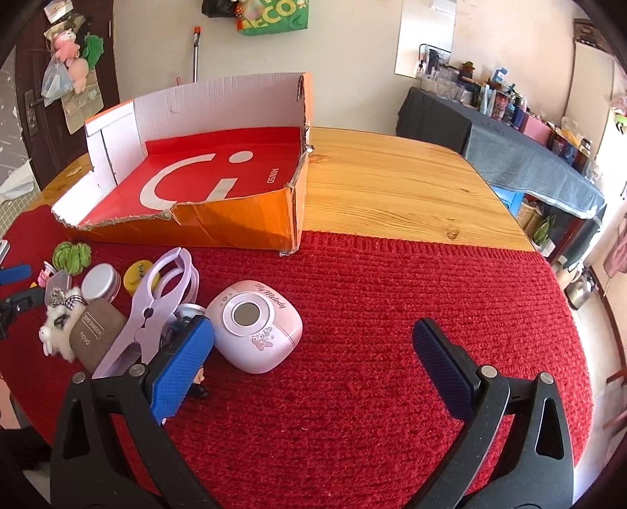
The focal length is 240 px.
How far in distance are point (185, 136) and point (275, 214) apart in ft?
0.85

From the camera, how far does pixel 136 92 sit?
0.97 metres

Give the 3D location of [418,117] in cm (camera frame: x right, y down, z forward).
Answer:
(46.7, -58.8, 87.1)

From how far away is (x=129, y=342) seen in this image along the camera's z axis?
10.0 cm

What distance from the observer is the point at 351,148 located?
1.079 feet

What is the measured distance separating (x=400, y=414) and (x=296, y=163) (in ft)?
0.85

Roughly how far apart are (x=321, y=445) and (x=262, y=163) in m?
0.27

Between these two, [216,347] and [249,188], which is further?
[249,188]

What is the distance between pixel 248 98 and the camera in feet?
0.85

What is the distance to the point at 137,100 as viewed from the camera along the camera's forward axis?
0.758 feet

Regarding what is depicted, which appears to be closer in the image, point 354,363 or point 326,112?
point 354,363

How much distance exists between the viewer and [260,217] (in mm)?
141

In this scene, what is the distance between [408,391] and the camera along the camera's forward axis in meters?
0.11

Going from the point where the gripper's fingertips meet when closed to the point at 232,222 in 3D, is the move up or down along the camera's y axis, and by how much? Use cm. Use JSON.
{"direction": "up", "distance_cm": 5.4}

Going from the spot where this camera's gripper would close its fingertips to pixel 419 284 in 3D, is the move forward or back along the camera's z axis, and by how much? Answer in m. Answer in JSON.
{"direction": "forward", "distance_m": 0.026}

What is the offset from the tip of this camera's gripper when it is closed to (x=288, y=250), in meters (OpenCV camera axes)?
(-0.018, -0.037, 0.040)

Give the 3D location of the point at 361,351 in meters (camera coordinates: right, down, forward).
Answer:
(0.027, 0.055, 0.123)

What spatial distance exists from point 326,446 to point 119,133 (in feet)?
1.30

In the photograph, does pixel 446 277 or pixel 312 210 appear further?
pixel 312 210

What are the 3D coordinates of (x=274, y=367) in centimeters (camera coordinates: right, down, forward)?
(-1.8, 5.7, 10.8)

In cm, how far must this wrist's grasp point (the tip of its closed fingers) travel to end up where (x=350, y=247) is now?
6.9

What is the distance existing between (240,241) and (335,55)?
1.20 meters

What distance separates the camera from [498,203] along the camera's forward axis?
25.8 centimetres

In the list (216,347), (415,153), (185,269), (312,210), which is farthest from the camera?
(415,153)

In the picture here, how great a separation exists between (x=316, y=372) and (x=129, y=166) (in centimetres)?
36.0

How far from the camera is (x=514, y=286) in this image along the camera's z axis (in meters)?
0.15

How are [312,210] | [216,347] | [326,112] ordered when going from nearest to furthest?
[216,347]
[312,210]
[326,112]
